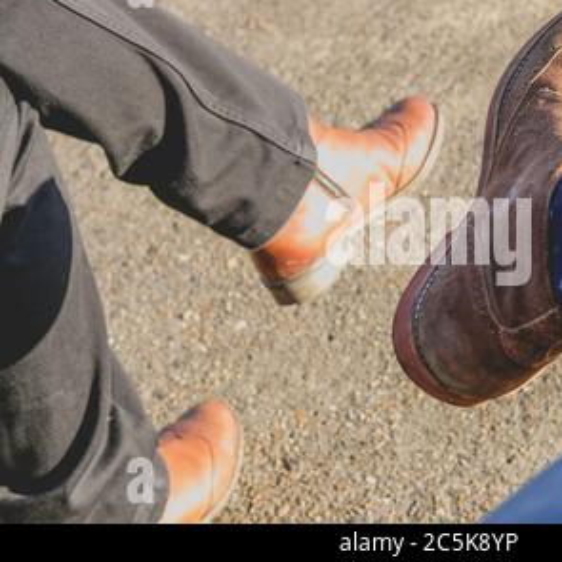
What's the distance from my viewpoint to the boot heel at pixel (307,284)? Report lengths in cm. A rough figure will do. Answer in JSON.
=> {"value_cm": 148}
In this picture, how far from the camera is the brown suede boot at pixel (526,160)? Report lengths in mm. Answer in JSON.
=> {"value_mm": 1291}
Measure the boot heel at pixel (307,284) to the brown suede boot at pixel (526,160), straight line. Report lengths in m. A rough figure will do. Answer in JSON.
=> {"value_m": 0.26}
